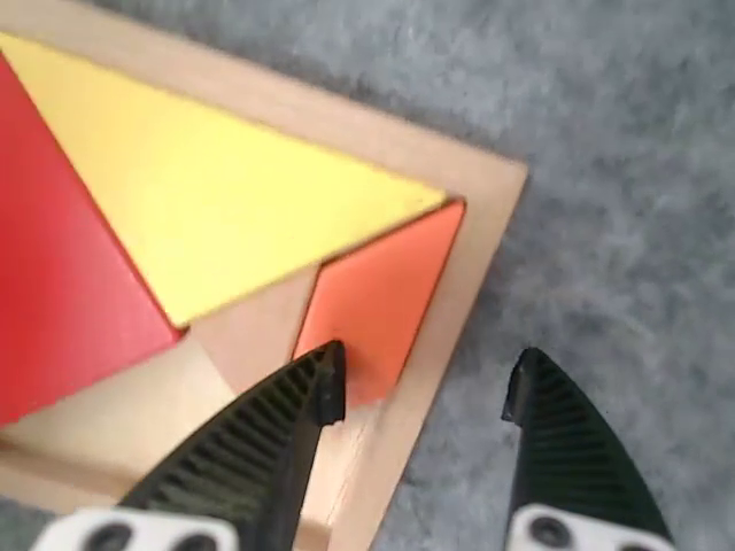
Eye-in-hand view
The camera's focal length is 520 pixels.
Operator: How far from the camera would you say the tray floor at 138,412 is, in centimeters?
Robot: Looks like 15 cm.
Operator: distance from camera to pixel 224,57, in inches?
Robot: I'd estimate 5 in.
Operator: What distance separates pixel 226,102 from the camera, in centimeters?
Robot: The camera is 12 cm from pixel 226,102.
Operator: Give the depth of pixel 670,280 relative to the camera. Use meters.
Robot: 0.13 m.
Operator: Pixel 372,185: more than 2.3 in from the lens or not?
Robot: Yes
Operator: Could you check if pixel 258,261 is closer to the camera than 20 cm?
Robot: Yes
